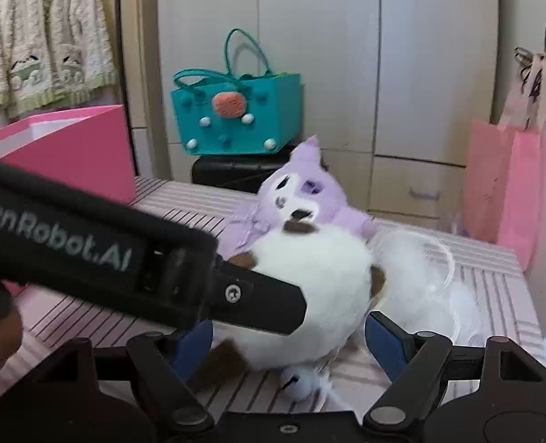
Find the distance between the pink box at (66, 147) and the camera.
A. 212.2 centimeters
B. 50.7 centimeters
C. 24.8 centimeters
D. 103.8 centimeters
C
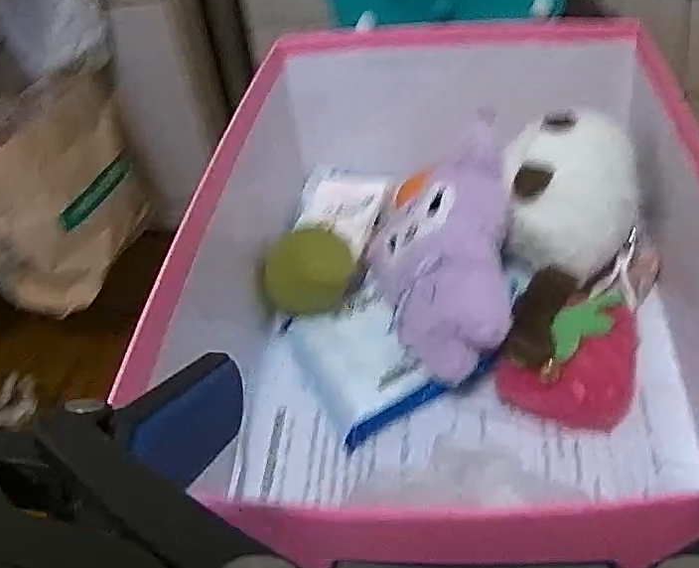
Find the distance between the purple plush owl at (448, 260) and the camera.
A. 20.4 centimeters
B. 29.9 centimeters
B
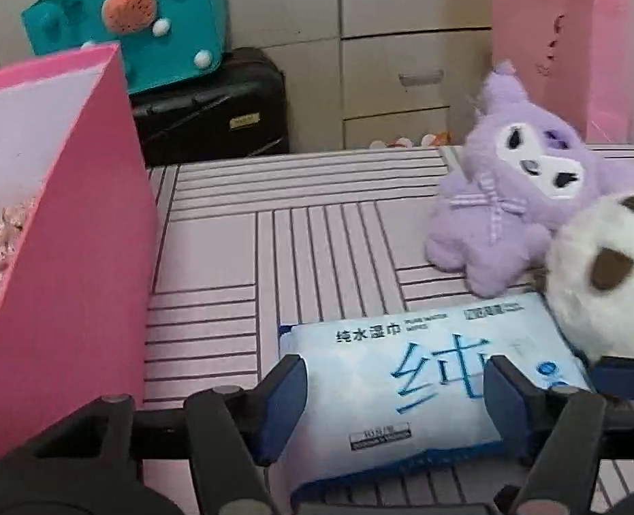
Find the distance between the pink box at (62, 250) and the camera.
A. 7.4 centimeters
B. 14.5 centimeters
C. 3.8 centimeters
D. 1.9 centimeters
B
